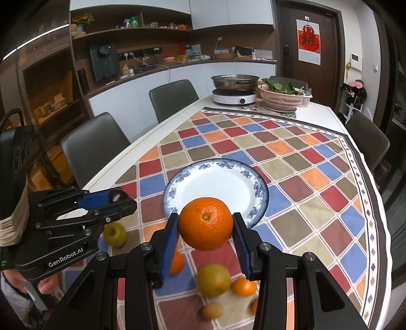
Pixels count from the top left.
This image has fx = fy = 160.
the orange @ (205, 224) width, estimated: 4 centimetres
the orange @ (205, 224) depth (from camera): 9 centimetres
